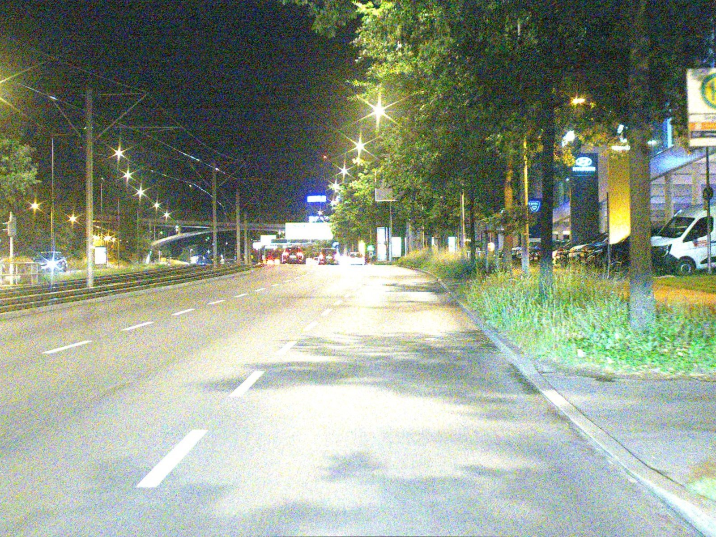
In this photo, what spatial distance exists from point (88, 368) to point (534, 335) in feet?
22.3

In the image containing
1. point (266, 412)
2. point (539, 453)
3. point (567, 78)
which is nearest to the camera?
point (539, 453)

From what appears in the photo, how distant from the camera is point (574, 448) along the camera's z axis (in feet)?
39.6

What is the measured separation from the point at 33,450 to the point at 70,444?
57 cm

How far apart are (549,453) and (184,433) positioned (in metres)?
3.05

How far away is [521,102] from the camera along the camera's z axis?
1250 inches

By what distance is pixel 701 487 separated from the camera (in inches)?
380

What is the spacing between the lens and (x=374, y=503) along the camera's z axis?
9244mm

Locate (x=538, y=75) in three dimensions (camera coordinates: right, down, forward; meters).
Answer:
(3.24, -3.46, 27.55)

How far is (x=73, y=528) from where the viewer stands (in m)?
8.37

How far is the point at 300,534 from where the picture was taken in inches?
326

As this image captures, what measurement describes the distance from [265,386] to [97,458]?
5.97 metres

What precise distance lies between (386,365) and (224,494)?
10.5 meters

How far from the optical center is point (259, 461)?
438 inches

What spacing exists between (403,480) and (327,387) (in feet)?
22.7

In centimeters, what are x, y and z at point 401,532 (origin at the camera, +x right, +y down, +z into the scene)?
(24, 144, 842)

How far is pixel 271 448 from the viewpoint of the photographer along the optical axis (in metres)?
11.8

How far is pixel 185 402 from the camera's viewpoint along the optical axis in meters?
15.4

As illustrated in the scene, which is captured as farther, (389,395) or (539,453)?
(389,395)

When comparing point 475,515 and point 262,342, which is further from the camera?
point 262,342

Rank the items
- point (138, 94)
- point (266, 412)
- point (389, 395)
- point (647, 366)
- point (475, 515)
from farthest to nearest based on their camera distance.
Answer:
1. point (138, 94)
2. point (647, 366)
3. point (389, 395)
4. point (266, 412)
5. point (475, 515)

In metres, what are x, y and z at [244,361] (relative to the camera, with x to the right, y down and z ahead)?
(-1.54, 1.25, 20.71)

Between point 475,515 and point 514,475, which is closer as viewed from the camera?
point 475,515
